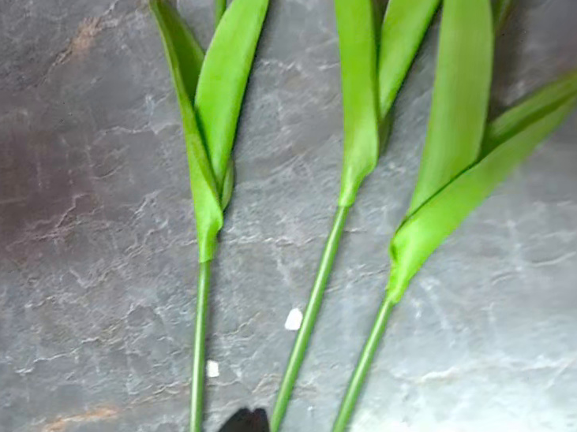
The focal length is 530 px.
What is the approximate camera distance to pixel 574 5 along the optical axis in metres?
0.160

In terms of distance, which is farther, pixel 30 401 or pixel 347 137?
pixel 30 401

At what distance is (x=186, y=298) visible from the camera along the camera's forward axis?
10.43 inches

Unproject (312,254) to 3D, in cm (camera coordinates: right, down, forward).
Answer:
(1.2, 1.4, 22.7)

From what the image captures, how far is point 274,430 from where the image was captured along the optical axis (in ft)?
0.790

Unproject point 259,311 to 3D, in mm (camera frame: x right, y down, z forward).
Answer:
(-10, 37, 244)

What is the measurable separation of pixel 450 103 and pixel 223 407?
16.3 centimetres

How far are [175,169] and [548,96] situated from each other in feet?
0.552

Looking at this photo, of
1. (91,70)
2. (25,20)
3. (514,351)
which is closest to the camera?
(514,351)

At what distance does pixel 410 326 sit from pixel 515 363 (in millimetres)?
41

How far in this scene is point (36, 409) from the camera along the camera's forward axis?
323 millimetres

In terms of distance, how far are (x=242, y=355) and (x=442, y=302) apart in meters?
0.094

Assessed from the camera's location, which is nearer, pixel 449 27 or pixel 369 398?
pixel 449 27

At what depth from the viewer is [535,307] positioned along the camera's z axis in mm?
179

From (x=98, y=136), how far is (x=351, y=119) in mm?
144

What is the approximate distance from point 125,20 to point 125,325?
135 mm

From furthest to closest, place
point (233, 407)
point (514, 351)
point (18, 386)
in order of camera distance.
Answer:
1. point (18, 386)
2. point (233, 407)
3. point (514, 351)

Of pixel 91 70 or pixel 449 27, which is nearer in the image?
pixel 449 27

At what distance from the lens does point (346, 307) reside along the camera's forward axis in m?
0.221

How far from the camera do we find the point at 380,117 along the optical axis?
0.621 feet

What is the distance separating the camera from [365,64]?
187mm

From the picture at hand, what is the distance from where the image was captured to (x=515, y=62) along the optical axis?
0.173 m

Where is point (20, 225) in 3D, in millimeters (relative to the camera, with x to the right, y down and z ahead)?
(-132, 1, 321)
